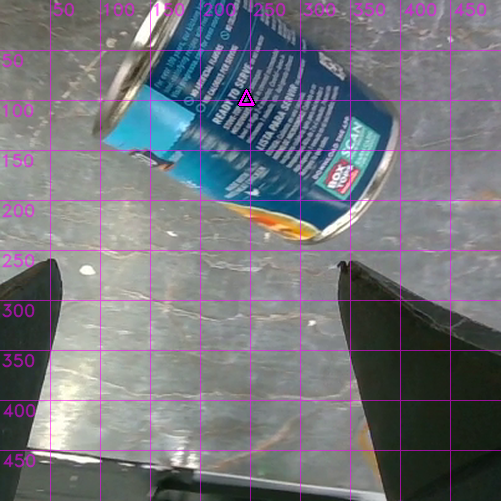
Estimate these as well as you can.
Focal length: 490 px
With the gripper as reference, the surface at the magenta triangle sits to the right.
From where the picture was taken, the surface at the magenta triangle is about 17.9 cm away.
